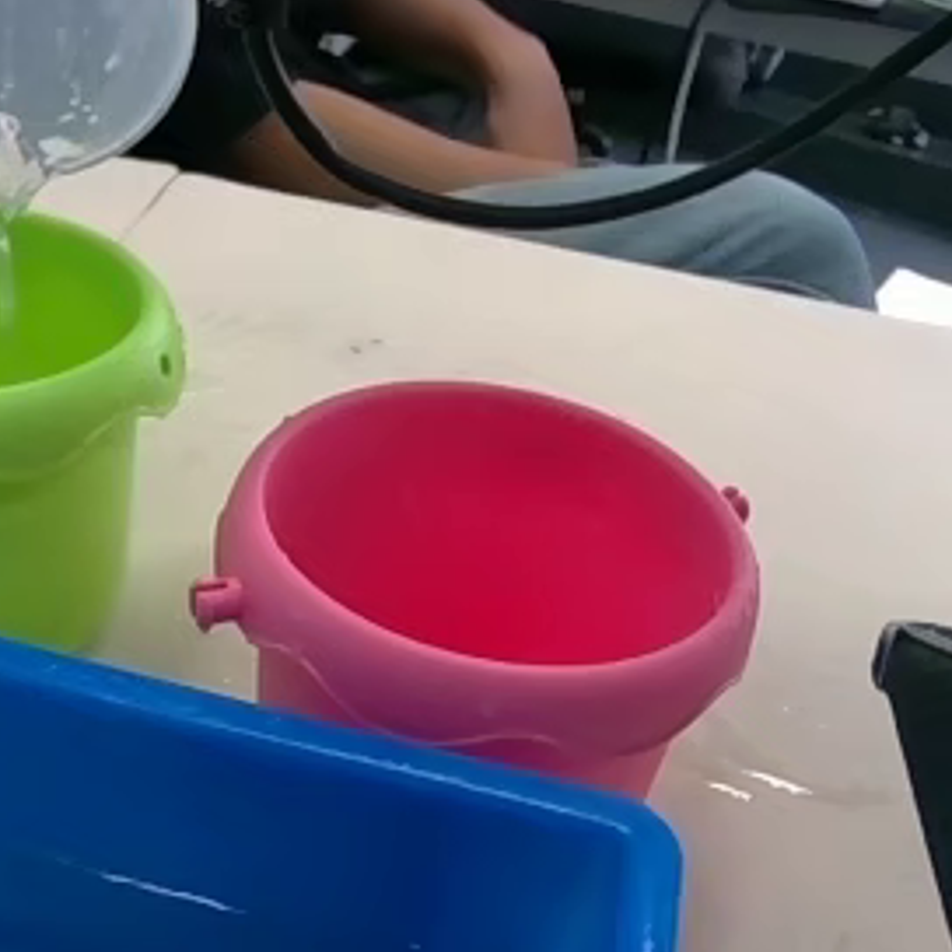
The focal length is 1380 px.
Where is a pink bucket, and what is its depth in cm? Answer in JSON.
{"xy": [474, 568], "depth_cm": 33.3}
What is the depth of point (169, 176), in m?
0.624
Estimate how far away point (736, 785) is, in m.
0.349
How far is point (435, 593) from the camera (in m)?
0.333
